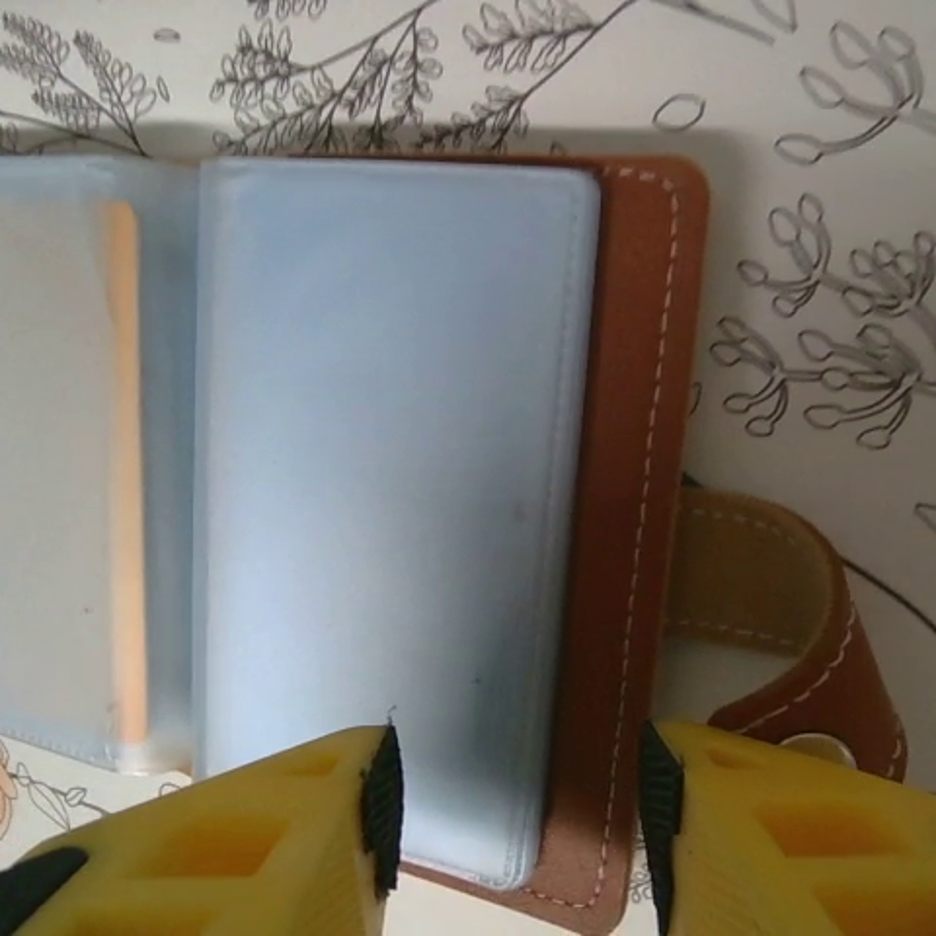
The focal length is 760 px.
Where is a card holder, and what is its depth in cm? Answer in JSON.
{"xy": [36, 301], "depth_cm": 12.0}
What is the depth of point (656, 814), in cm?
8.5
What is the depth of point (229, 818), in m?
0.070
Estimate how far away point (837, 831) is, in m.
0.070
